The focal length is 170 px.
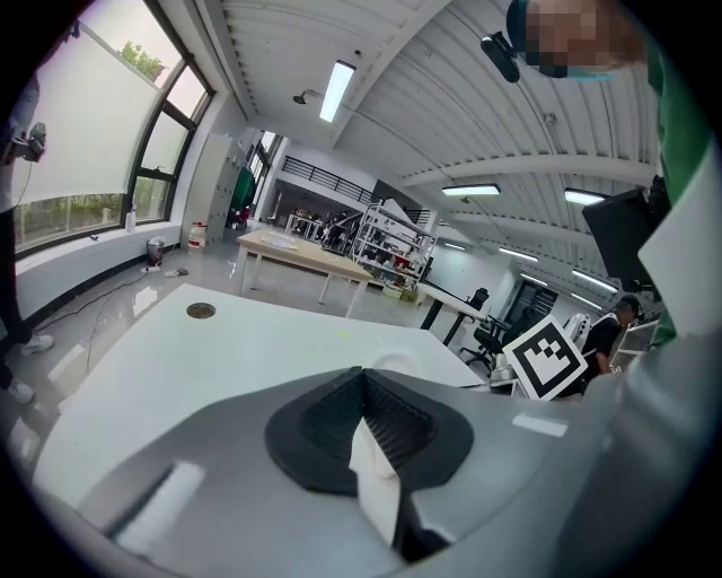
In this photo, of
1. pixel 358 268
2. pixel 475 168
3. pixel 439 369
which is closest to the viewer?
pixel 439 369

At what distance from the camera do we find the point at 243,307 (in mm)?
342

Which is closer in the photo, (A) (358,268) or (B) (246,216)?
(A) (358,268)

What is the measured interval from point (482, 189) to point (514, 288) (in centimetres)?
489.0

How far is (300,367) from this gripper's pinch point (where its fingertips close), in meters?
0.216

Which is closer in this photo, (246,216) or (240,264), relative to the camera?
(240,264)

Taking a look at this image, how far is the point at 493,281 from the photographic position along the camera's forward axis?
14.893 feet

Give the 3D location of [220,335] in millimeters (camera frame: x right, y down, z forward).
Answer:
(-243, 91, 242)

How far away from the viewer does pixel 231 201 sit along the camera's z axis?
2869 mm

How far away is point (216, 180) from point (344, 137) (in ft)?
8.060

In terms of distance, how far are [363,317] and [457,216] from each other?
3971mm

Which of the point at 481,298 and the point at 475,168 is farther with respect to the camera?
the point at 481,298

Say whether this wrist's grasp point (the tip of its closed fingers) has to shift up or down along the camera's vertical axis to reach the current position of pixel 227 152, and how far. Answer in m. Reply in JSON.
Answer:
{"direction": "up", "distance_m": 1.935}

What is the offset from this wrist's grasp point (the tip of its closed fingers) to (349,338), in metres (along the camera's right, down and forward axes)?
(-0.034, 0.083, 0.306)

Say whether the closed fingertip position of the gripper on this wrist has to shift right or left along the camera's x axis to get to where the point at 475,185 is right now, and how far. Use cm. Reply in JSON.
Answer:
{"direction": "right", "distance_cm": 181.0}

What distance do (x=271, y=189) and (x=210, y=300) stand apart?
17.415ft

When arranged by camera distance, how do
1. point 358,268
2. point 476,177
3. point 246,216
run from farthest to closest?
1. point 246,216
2. point 476,177
3. point 358,268

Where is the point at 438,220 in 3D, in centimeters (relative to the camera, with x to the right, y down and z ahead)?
(218.2, -176.0, 429.0)

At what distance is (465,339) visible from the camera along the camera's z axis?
2999mm

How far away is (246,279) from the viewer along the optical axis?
6.544 feet

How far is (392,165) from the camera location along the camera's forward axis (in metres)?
3.306

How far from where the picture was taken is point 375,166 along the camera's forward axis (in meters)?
3.469

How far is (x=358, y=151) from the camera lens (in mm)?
3161

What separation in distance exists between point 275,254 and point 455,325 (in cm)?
214.8

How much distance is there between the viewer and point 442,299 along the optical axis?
177.6cm

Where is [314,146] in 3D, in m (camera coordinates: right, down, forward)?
(-0.951, -2.910, 2.931)

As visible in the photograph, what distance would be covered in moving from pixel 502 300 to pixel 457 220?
3.295m
